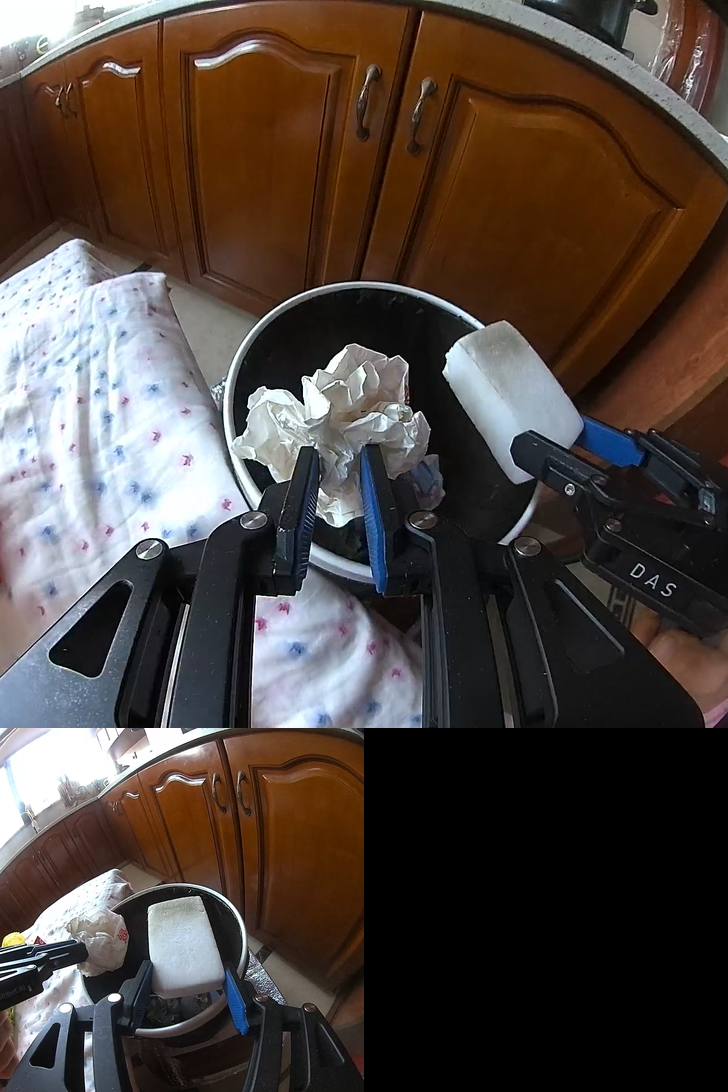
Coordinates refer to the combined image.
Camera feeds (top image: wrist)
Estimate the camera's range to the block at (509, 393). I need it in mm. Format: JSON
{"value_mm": 156}
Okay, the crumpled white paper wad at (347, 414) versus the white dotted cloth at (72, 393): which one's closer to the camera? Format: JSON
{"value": "crumpled white paper wad"}
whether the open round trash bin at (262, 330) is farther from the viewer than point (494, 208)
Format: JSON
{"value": false}
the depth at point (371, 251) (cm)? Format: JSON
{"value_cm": 53.4}
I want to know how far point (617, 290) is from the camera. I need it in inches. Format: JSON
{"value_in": 15.3}
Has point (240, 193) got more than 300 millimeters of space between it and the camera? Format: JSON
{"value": true}
